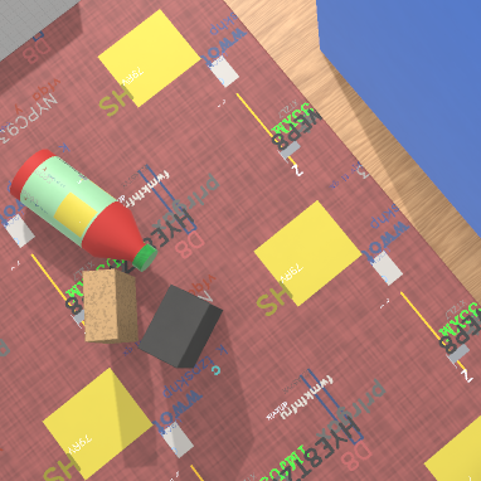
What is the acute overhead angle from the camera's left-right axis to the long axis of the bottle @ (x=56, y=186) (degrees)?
37°

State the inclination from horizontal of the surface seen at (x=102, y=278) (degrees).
0°

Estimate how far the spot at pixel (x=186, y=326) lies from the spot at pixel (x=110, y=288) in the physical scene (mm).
94 millimeters

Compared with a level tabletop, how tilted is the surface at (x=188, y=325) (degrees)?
1°

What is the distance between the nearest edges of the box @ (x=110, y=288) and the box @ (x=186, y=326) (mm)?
24 millimeters

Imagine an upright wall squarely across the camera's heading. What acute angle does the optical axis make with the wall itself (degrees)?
9°

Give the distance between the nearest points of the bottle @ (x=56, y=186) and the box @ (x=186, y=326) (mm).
51 millimeters

